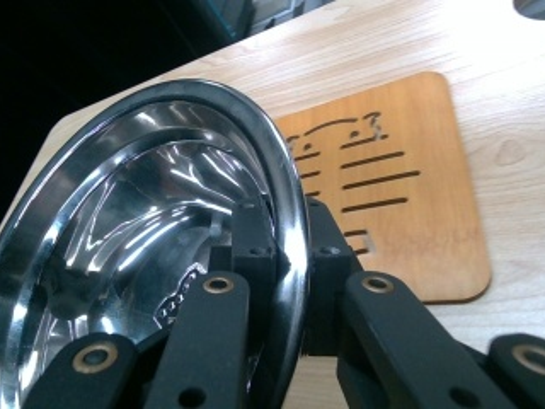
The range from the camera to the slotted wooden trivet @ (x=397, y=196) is 20.0 cm.
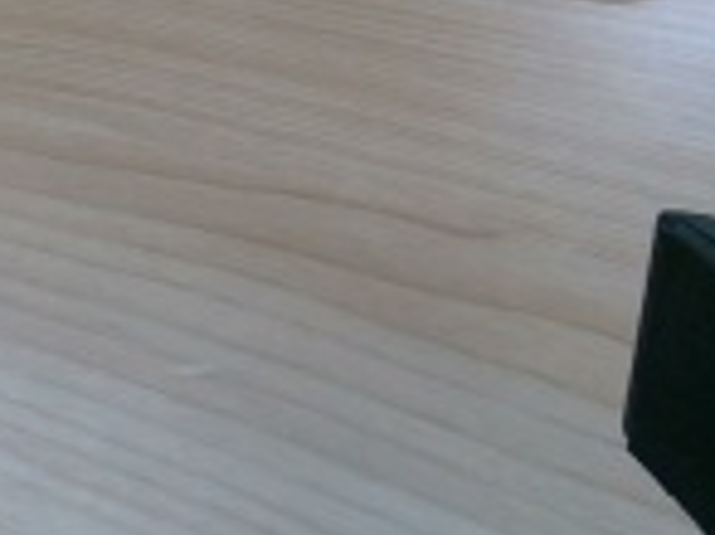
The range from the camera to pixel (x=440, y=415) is 19.2 cm.
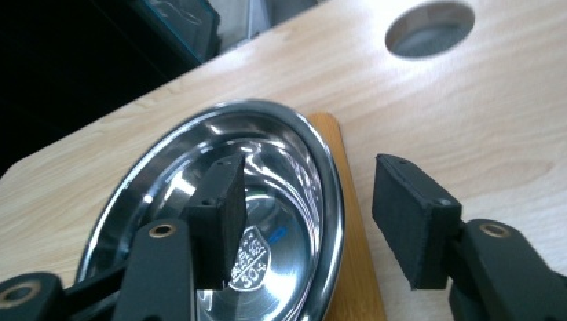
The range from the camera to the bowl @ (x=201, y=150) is 17.0 cm.
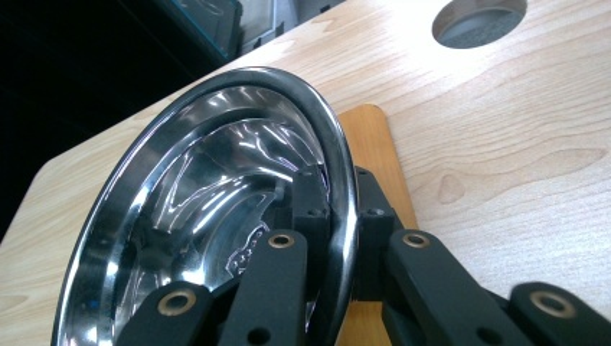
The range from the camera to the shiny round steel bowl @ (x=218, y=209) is 16.1 cm.
